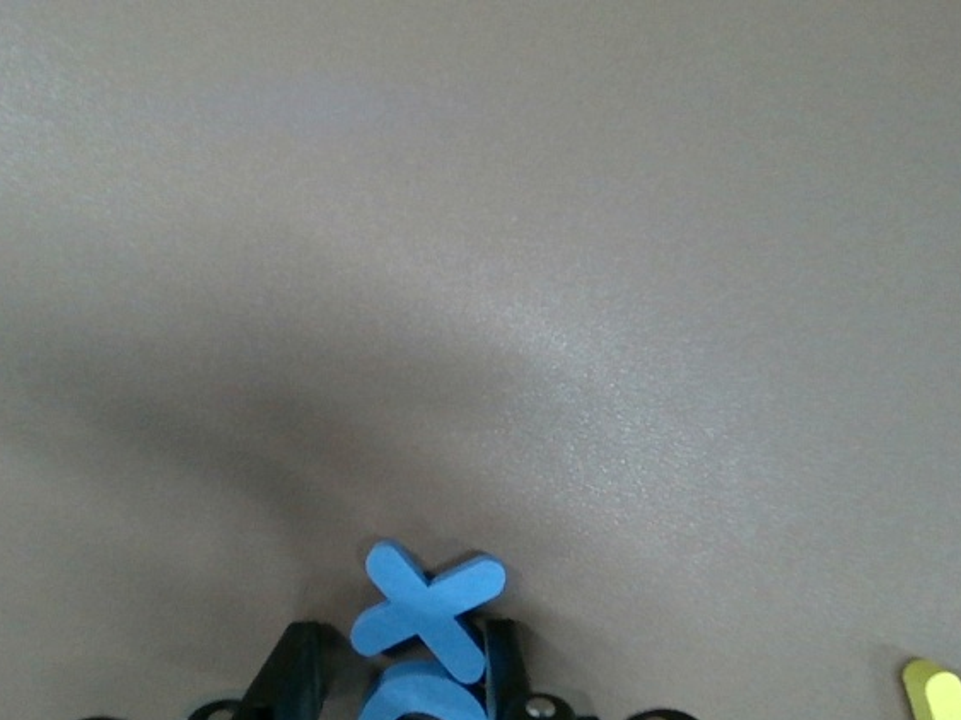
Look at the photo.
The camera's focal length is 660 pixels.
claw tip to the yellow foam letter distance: 13 centimeters
